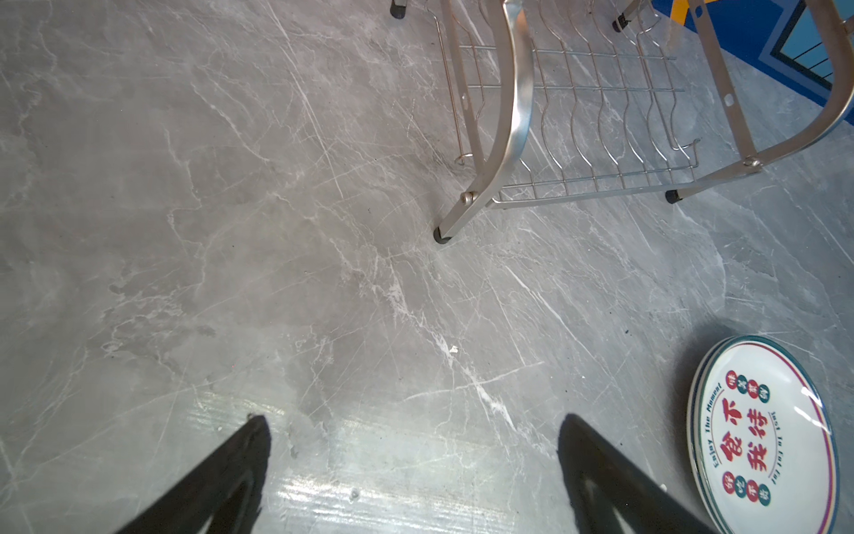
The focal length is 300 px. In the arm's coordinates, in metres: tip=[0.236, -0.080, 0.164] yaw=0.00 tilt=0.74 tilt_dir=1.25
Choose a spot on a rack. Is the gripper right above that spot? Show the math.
Rack: at (567, 93)
Going straight down, the gripper lands at: (359, 375)
Error right in the picture ~ 0.234 m
Error up in the picture ~ 0.290 m
Picture right, in the arm's axes = (cos(yaw), sin(yaw)) = (cos(0.00), sin(0.00)) = (1.000, 0.000)
Picture up, in the arm's axes = (-sin(yaw), cos(yaw)) = (0.000, 1.000)
Move = error right * picture right + error up * picture up = 0.234 * (1.000, 0.000) + 0.290 * (0.000, 1.000) = (0.234, 0.290) m
Goal = tip + move = (0.236, -0.080) + (0.234, 0.290) = (0.470, 0.210) m
Distance to move = sqrt(0.234**2 + 0.290**2) = 0.373 m
Lined up (within 0.02 m)? 0.373 >= 0.02, so no
